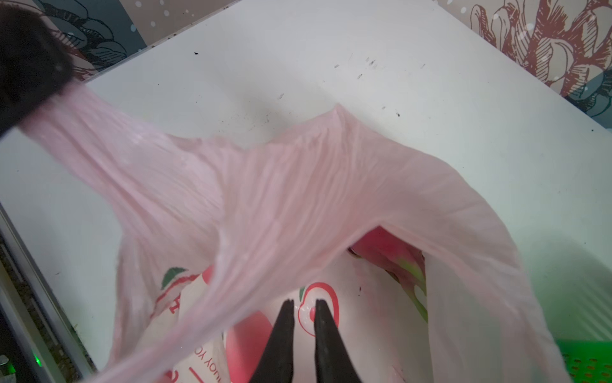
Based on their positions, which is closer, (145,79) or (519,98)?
(145,79)

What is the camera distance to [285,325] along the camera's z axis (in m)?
0.076

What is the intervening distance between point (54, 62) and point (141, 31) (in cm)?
43.2

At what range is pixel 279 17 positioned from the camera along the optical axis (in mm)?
372

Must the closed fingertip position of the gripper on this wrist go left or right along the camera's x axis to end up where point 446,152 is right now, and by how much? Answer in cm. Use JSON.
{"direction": "right", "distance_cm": 20.8}

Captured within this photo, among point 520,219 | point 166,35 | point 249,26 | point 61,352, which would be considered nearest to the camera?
point 61,352

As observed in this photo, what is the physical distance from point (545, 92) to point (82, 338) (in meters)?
0.718

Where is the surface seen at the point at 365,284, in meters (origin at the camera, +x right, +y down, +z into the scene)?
(0.069, 0.103, 0.246)

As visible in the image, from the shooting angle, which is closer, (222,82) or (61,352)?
(61,352)

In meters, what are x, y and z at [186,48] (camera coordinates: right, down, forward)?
(-0.184, -0.202, 0.332)

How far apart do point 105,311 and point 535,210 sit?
53.4 cm

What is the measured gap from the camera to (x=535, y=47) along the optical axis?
1.226 ft

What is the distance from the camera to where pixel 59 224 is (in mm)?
237

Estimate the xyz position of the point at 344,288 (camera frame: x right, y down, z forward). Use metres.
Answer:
(0.044, 0.107, 0.244)

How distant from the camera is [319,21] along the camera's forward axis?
1.238 feet

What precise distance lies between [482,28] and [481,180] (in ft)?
1.001

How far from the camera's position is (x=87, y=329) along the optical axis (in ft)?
0.689

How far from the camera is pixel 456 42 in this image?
0.392 metres

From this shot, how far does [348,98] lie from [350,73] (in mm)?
48

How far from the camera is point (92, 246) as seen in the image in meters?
0.234

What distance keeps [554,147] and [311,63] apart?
0.402m

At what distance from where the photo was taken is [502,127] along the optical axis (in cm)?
34.0

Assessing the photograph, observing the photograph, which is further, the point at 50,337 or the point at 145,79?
the point at 145,79

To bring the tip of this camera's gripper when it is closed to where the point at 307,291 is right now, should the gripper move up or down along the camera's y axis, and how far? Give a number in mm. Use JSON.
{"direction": "down", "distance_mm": 57}

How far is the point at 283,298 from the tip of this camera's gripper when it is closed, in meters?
0.153

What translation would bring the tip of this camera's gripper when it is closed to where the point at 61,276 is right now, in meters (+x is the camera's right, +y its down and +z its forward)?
(-0.252, 0.035, 0.129)

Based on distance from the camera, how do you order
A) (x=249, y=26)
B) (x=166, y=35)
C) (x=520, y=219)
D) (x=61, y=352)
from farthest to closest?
(x=166, y=35) → (x=249, y=26) → (x=520, y=219) → (x=61, y=352)
